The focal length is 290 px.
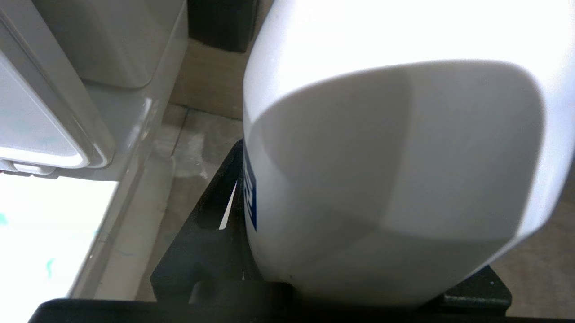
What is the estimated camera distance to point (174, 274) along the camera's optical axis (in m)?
0.06

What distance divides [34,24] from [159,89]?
0.18m

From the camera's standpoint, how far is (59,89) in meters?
0.15

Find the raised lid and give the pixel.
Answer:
[49,112]

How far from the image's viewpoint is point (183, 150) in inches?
28.22

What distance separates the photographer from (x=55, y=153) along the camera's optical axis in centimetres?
20.1

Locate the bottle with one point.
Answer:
(395, 170)

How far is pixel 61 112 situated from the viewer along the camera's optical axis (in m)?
0.17

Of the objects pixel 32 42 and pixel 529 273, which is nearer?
pixel 32 42

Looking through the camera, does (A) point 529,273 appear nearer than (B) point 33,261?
No

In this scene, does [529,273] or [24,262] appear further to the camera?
[529,273]

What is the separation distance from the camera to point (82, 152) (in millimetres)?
199

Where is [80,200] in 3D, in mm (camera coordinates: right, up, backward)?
(-180, -33, -238)

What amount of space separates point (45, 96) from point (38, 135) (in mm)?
47

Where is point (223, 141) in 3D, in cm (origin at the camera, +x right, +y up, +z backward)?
(-18.0, 5.3, -75.3)

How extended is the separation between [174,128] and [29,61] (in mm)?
625

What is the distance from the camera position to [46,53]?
141mm

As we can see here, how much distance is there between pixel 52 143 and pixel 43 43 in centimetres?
8.1

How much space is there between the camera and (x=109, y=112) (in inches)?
10.55
